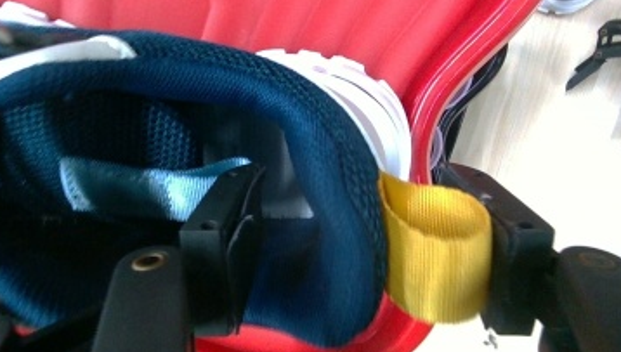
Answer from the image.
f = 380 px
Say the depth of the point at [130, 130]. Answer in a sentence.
From the viewpoint of this photo, the point at [130, 130] is 0.118 metres away.
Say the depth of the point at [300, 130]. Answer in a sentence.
From the viewpoint of this photo, the point at [300, 130] is 0.095 metres away.
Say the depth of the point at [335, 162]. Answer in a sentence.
From the viewpoint of this photo, the point at [335, 162] is 0.078 metres away.
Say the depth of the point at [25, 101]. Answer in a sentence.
From the viewpoint of this photo, the point at [25, 101] is 0.096 metres away.
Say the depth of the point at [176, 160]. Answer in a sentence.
From the viewpoint of this photo, the point at [176, 160] is 0.104 metres away.
